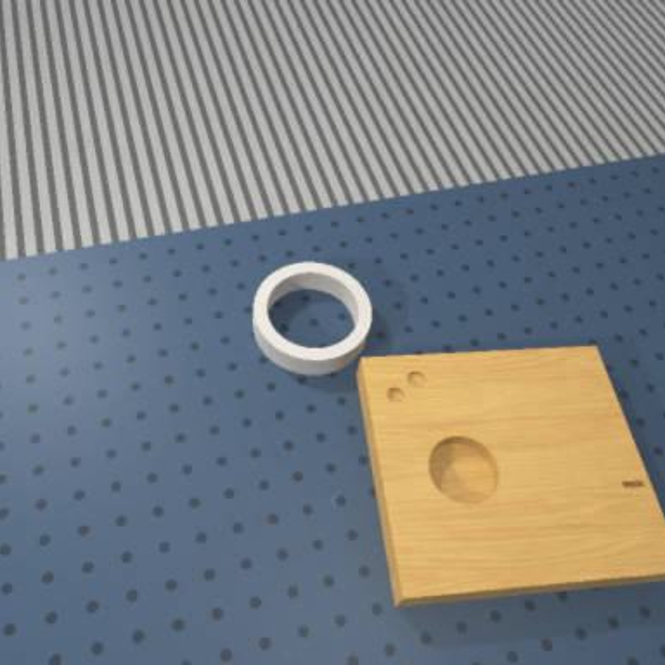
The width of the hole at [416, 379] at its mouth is 0.014 m.
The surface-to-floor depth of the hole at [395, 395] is 0.005 m.
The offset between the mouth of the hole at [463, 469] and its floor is 0.013 m.
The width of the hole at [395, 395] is 0.013 m.
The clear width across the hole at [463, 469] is 0.052 m.
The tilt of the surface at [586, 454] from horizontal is 0 deg.
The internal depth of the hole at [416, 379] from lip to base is 0.004 m.
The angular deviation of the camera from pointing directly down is 34 deg.
